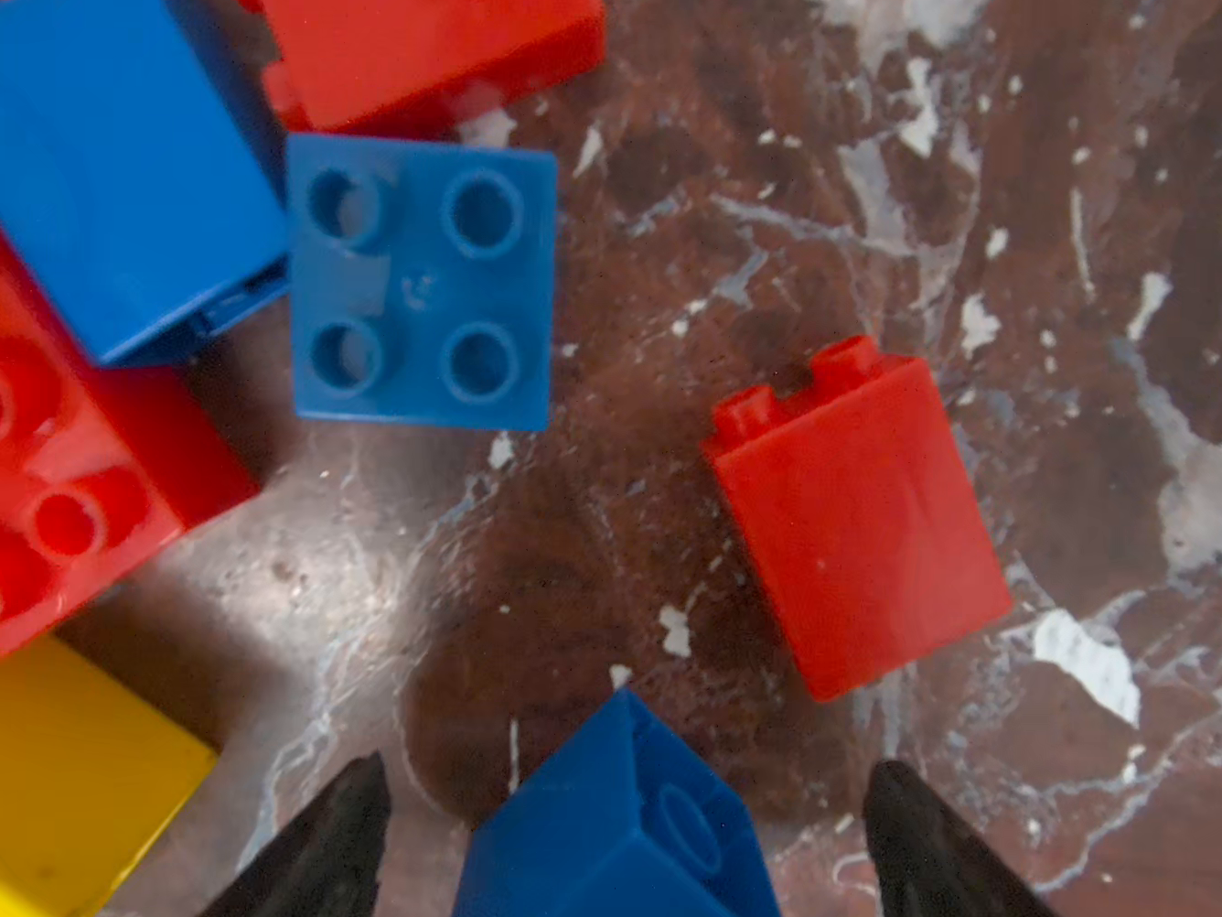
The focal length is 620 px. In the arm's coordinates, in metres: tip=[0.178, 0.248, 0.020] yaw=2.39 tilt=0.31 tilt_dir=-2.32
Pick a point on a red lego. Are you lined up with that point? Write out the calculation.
Red lego: pixel (838, 467)
Going straight down, the gripper lands at: (613, 786)
Gap right in the picture: about 0.031 m
Gap up in the picture: about 0.047 m
Picture right, in the arm's axes = (cos(yaw), sin(yaw)) = (cos(2.39), sin(2.39)) = (-0.731, 0.683)
Picture up, in the arm's axes = (-sin(yaw), cos(yaw)) = (-0.683, -0.731)
Move = gap right * picture right + gap up * picture up = 0.031 * (-0.731, 0.683) + 0.047 * (-0.683, -0.731) = (-0.055, -0.013) m
Target = tip + move = (0.178, 0.248) + (-0.055, -0.013) = (0.123, 0.235) m
Length of the move = sqrt((-0.055)^2 + (-0.013)^2) = 0.057 m
Lined up (within 0.02 m)? 0.057 >= 0.02, so no
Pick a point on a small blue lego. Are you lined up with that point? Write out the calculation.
Small blue lego: pixel (423, 227)
Going straight down, the gripper lands at: (613, 786)
Gap right in the picture: about -0.022 m
Gap up in the picture: about 0.076 m
Picture right, in the arm's axes = (cos(yaw), sin(yaw)) = (cos(2.39), sin(2.39)) = (-0.731, 0.683)
Picture up, in the arm's axes = (-sin(yaw), cos(yaw)) = (-0.683, -0.731)
Move = gap right * picture right + gap up * picture up = -0.022 * (-0.731, 0.683) + 0.076 * (-0.683, -0.731) = (-0.036, -0.071) m
Target = tip + move = (0.178, 0.248) + (-0.036, -0.071) = (0.142, 0.177) m
Length of the move = sqrt((-0.036)^2 + (-0.071)^2) = 0.080 m
Lined up (within 0.02 m)? 0.080 >= 0.02, so no
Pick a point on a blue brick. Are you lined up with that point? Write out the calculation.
Blue brick: pixel (94, 108)
Going straight down, the gripper lands at: (613, 786)
Gap right in the picture: about -0.061 m
Gap up in the picture: about 0.089 m
Picture right, in the arm's axes = (cos(yaw), sin(yaw)) = (cos(2.39), sin(2.39)) = (-0.731, 0.683)
Picture up, in the arm's axes = (-sin(yaw), cos(yaw)) = (-0.683, -0.731)
Move = gap right * picture right + gap up * picture up = -0.061 * (-0.731, 0.683) + 0.089 * (-0.683, -0.731) = (-0.016, -0.107) m
Target = tip + move = (0.178, 0.248) + (-0.016, -0.107) = (0.162, 0.141) m
Length of the move = sqrt((-0.016)^2 + (-0.107)^2) = 0.108 m
Lined up (within 0.02 m)? 0.108 >= 0.02, so no
